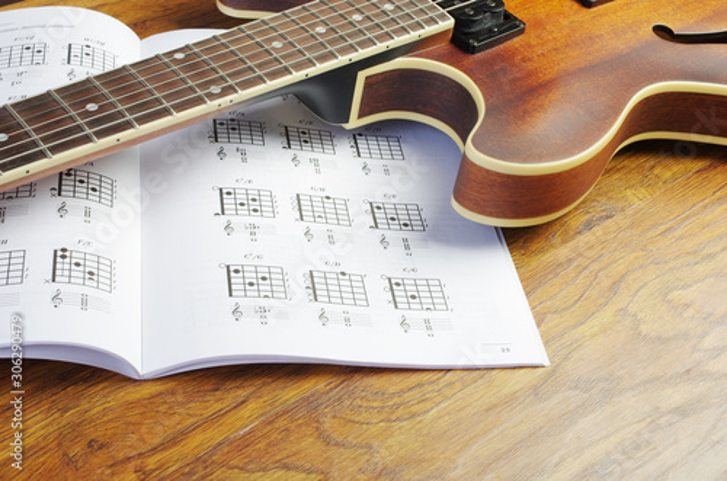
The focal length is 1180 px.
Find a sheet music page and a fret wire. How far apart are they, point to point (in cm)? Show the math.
Sheet music page: pixel (319, 249), depth ≈ 65.0 cm
Fret wire: pixel (213, 67), depth ≈ 65.6 cm
Offset across the image ≈ 11.8 cm
Depth offset = 65.6 - 65.0 = 0.6 cm
Distance = √(offset across the image² + depth offset²) = √(11.8² + 0.6²) = 11.8 cm
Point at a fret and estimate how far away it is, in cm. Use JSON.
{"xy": [50, 124], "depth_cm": 60.7}
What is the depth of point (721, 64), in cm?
72.6
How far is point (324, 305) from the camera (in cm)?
62.4
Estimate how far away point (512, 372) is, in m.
0.624
